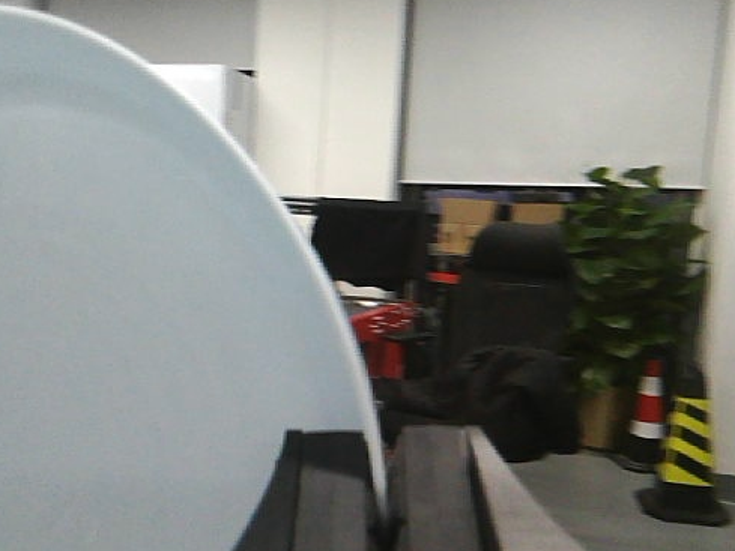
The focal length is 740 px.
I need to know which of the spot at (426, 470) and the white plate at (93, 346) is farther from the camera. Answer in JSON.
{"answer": "white plate at (93, 346)"}
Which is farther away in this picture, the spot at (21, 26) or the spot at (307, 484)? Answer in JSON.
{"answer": "spot at (21, 26)"}
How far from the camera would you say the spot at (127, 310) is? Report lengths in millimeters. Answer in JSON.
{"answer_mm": 148}
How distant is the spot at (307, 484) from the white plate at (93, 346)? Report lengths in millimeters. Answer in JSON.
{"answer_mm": 73}
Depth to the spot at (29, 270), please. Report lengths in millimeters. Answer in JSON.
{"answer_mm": 157}
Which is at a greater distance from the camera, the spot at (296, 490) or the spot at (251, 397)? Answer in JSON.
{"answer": "spot at (251, 397)"}
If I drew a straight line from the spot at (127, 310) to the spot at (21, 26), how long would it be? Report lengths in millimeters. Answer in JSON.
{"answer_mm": 60}
